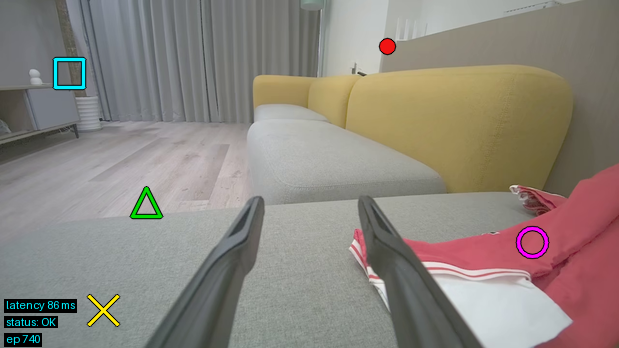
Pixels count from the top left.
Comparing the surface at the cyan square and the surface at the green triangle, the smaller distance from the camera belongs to the surface at the green triangle.
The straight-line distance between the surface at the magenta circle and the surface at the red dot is 71.0 inches.
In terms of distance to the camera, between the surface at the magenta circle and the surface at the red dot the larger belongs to the surface at the red dot.
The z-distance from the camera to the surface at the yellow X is 7.9 inches.
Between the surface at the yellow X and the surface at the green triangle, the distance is 45.2 inches.
